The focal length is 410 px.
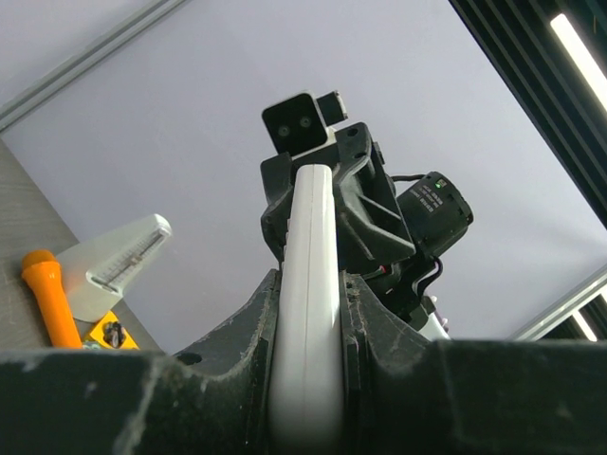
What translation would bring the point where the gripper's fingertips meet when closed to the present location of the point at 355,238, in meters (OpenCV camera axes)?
(0.021, -0.013, 0.049)

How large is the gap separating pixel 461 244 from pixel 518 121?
0.299m

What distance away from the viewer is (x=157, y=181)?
878 millimetres

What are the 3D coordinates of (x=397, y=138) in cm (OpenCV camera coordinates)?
(20.6, -19.2, 87.9)

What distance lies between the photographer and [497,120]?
87.8 cm

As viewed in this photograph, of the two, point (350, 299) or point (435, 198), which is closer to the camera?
point (350, 299)

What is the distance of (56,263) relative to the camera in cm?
63.5

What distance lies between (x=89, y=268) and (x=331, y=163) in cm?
53.2

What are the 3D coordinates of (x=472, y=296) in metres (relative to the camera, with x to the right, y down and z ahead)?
(0.377, 0.153, 0.889)

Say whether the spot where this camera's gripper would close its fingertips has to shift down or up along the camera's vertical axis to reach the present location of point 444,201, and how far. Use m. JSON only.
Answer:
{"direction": "up", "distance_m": 0.040}

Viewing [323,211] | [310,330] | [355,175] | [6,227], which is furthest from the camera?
[6,227]

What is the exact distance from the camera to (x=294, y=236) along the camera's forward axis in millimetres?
134

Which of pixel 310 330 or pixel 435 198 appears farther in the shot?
pixel 435 198

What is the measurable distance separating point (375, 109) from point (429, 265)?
60.1 centimetres

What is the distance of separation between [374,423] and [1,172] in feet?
2.937

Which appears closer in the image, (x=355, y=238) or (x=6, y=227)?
(x=355, y=238)

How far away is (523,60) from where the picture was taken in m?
2.446

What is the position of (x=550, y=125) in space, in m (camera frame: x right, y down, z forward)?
(1.623, -0.669, 2.591)

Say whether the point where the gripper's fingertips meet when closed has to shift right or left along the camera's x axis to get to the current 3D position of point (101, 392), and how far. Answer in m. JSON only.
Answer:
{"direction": "left", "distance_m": 0.020}

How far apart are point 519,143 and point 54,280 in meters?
0.924

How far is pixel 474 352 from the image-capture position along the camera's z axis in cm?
3.5

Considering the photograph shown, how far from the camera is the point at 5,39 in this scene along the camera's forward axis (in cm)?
70.9

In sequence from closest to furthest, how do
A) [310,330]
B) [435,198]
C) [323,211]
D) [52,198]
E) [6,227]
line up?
[310,330], [323,211], [435,198], [6,227], [52,198]

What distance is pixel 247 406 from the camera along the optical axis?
0.073 m

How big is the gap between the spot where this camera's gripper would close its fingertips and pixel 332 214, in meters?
0.024

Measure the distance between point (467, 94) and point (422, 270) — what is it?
670 millimetres

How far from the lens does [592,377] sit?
0.032 meters
